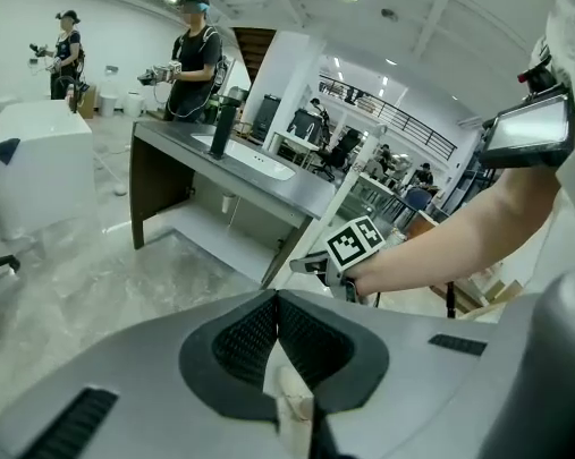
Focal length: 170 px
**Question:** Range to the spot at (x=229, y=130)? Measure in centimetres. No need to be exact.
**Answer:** Somewhere near 43 centimetres.

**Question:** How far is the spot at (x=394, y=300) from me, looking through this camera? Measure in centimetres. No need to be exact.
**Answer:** I'd say 163 centimetres.

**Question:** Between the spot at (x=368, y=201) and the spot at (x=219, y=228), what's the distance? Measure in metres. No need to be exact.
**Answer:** About 2.47 metres, straight-line.

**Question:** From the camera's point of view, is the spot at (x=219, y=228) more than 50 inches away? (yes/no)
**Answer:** no

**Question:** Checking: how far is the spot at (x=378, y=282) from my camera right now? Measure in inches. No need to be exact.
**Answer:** The depth is 11 inches.

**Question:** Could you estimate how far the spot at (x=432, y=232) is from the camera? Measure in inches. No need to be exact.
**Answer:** Somewhere near 9 inches.

